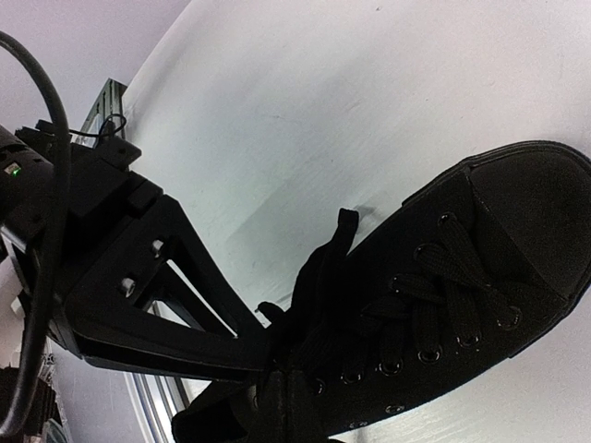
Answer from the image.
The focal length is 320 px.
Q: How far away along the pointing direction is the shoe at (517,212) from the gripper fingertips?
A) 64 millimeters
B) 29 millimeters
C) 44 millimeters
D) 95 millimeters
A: B) 29 millimeters
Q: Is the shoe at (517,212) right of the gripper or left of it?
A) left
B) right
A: B) right
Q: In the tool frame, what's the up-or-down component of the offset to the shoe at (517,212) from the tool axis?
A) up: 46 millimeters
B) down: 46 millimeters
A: A) up: 46 millimeters
